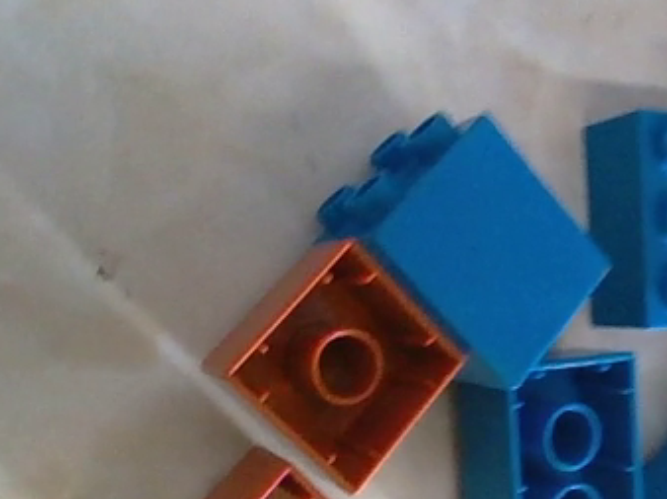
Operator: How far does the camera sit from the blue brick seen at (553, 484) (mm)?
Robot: Around 149 mm
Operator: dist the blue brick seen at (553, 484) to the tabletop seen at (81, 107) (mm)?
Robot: Around 113 mm
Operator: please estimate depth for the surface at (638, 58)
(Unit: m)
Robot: Around 0.188 m
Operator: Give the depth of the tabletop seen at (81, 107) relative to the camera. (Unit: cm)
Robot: Around 14.2 cm
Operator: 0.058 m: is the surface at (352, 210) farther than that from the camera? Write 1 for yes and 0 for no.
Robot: 1
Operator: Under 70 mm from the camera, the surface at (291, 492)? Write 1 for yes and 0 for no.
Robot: 0
